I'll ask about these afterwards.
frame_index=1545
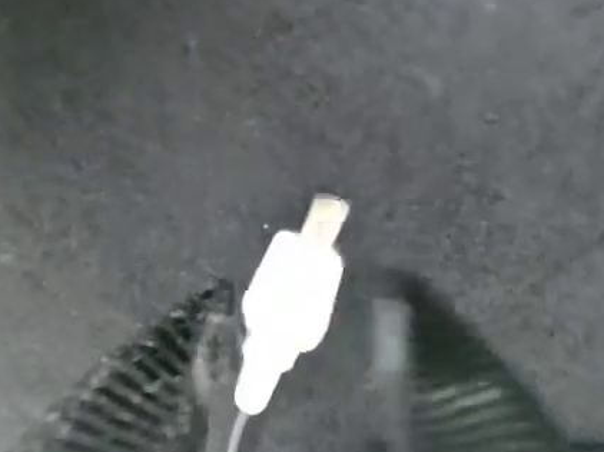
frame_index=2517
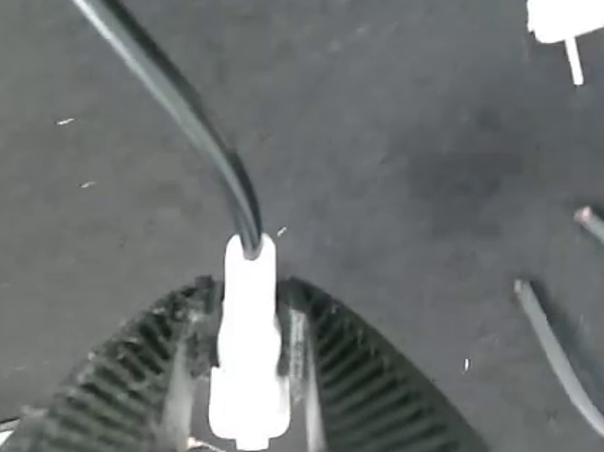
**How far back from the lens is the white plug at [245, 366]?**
12.2 cm

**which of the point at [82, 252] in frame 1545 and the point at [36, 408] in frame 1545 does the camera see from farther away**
the point at [36, 408] in frame 1545

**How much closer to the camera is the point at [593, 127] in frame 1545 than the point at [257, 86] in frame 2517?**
4.9 cm

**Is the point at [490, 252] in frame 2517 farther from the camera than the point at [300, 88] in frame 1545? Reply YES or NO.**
YES

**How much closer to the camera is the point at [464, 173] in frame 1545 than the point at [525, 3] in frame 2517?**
2.3 cm

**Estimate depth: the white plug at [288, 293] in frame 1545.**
12.1 cm

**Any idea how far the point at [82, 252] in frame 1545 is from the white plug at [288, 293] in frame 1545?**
4.8 cm

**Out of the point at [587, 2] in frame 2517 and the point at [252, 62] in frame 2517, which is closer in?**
the point at [587, 2] in frame 2517

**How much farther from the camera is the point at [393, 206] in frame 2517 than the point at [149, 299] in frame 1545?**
3.0 cm

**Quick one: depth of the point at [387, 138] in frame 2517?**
15.8 cm

